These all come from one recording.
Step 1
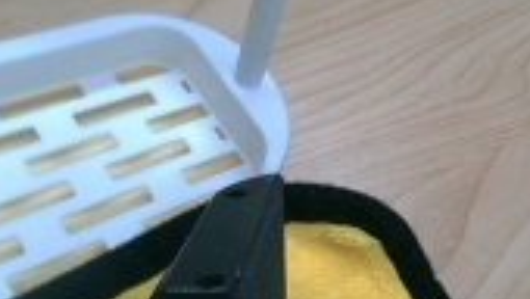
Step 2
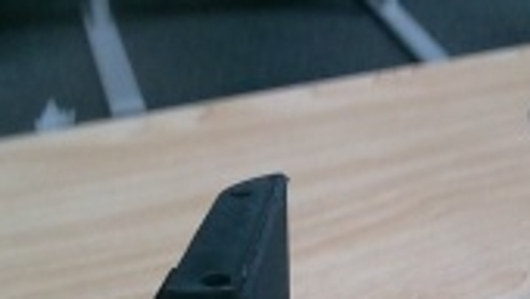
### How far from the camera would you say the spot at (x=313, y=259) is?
319 mm

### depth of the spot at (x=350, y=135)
393 mm

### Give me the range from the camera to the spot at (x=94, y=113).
1417 mm

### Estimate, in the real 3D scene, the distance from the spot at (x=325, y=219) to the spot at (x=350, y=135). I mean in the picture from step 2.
71 mm

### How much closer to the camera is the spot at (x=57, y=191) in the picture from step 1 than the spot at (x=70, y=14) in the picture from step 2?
1545 mm

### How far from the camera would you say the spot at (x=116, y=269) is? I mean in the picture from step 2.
310 mm

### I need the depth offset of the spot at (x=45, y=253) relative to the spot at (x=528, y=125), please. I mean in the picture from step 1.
-78 mm

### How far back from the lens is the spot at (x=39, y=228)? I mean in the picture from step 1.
160 mm

